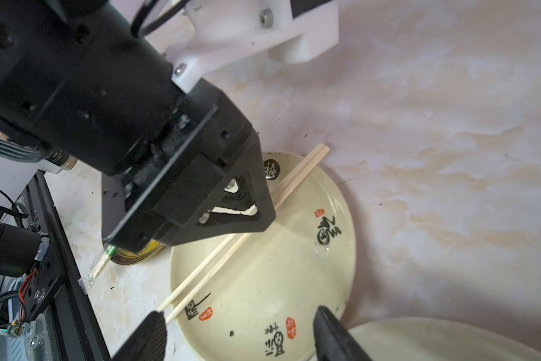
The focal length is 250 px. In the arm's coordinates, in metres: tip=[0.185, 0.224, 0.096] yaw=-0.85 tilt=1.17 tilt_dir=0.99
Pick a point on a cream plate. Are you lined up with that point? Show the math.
Cream plate: pixel (245, 322)
Spot straight below the gripper: (304, 342)
Offset right in the picture ≈ -0.043 m
Offset up in the picture ≈ 0.014 m
Picture right, in the arm's axes = (cos(yaw), sin(yaw)) = (cos(-0.85), sin(-0.85)) = (0.660, -0.751)
Picture up, in the arm's axes = (-sin(yaw), cos(yaw)) = (0.751, 0.660)
Move = offset right * picture right + offset up * picture up = -0.043 * (0.660, -0.751) + 0.014 * (0.751, 0.660) = (-0.018, 0.042) m
New position = tip + move = (0.185, 0.224) + (-0.018, 0.042) = (0.167, 0.266) m
Length of the move = sqrt((-0.018)^2 + 0.042^2) = 0.046 m
Lined up (within 0.02 m)? 0.046 >= 0.02, so no
